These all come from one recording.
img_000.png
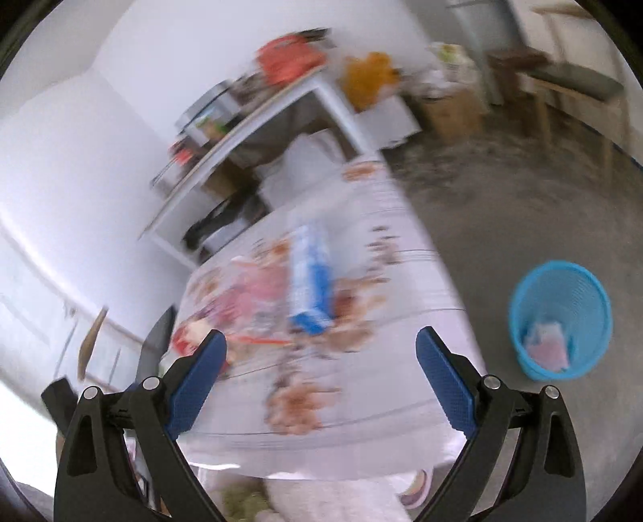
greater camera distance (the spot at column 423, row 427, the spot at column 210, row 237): The spot at column 210, row 237
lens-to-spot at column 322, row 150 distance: 131.0 centimetres
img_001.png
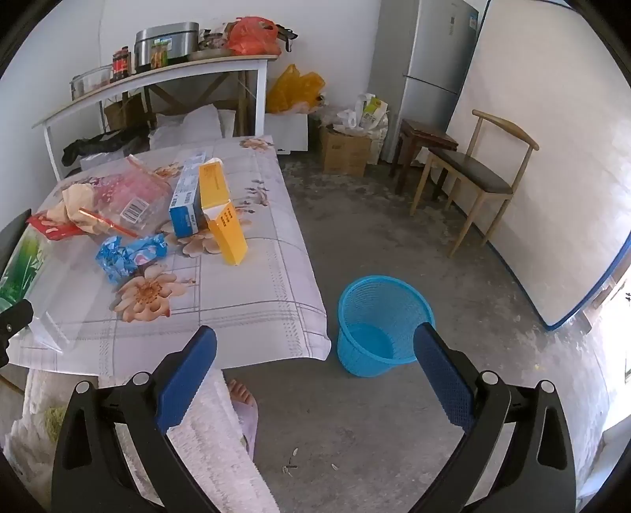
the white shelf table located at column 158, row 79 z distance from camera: 54.5 centimetres
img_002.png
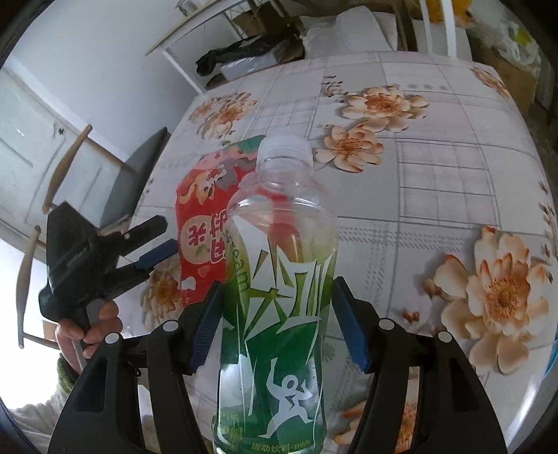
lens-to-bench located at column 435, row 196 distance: 14.2 centimetres
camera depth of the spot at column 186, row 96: 125.5 centimetres
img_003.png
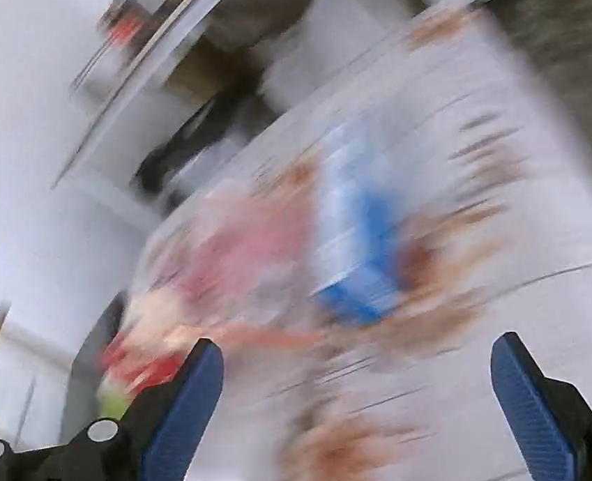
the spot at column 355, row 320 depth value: 27.8 centimetres
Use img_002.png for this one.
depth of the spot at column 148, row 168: 58.6 centimetres
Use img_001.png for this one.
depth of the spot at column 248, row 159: 46.1 centimetres
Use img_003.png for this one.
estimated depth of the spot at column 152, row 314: 35.9 centimetres
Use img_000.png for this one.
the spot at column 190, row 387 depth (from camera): 7.4 centimetres
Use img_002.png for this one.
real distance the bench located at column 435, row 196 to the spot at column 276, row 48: 96.3 centimetres
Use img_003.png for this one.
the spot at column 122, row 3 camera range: 81.2 centimetres
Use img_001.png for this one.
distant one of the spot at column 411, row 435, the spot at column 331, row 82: The spot at column 331, row 82
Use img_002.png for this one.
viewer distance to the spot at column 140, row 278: 21.9 centimetres
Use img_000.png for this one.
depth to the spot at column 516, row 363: 44.8 centimetres
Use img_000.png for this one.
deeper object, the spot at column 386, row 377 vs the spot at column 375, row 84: The spot at column 375, row 84
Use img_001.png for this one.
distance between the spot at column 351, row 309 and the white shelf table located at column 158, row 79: 102.7 centimetres
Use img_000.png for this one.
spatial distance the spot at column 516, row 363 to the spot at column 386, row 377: 52.6 centimetres
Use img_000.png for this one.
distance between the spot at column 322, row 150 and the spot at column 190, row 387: 142.4 centimetres
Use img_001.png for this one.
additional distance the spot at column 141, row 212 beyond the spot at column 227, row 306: 3.6 centimetres
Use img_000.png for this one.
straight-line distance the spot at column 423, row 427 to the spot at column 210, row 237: 131.7 centimetres
